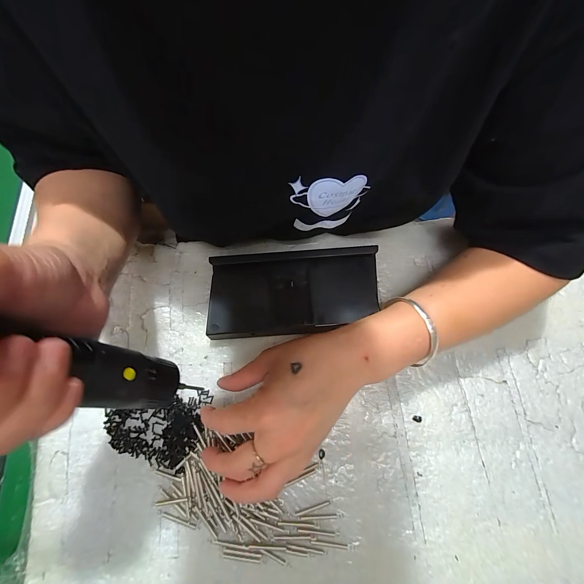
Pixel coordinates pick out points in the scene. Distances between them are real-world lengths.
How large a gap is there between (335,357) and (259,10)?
0.853ft

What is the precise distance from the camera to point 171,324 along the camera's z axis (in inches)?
11.13

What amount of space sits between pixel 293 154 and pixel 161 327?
0.211 meters

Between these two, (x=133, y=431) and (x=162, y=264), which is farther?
(x=162, y=264)

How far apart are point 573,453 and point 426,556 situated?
6.23 inches

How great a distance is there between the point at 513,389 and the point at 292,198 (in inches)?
10.51

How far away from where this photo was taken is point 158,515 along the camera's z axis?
23.4 centimetres

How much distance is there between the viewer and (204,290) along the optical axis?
0.291m

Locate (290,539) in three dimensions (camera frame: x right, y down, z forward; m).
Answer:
(-0.001, 0.206, 0.228)

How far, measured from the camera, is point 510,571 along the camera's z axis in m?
0.220

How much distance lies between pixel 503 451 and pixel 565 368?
10.1cm

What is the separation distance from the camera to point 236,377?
22.8cm

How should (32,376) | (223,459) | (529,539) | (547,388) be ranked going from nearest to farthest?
(32,376)
(223,459)
(529,539)
(547,388)

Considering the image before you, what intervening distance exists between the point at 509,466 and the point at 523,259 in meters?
0.182

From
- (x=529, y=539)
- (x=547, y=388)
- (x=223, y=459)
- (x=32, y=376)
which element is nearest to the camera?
(x=32, y=376)

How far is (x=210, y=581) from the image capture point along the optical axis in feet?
0.730

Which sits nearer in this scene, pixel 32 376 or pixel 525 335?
pixel 32 376

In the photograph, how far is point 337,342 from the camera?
197 millimetres

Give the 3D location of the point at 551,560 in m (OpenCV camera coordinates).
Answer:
(0.208, 0.216, 0.220)

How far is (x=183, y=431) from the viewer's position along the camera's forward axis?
25.1 cm

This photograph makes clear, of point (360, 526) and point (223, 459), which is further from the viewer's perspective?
point (360, 526)

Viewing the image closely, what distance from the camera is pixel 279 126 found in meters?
0.236

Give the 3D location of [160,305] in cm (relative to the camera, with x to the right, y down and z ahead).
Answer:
(-13.7, 1.4, 28.6)
